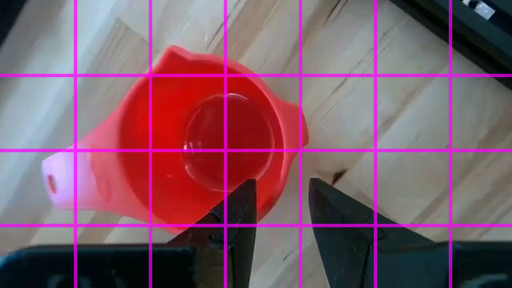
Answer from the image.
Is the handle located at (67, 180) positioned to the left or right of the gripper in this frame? Left.
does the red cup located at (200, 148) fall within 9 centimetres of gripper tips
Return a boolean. True
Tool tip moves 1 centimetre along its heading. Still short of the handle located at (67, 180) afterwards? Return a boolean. True
